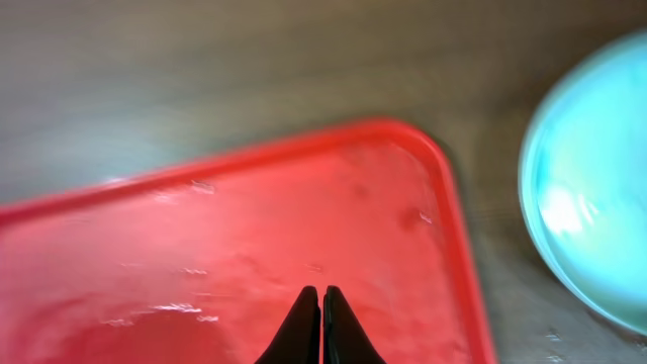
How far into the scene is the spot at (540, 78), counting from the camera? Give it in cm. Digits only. 24.3
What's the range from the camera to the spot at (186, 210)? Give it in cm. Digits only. 26.4
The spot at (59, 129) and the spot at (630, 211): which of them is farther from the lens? spot at (59, 129)
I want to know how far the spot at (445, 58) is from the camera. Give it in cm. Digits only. 25.4
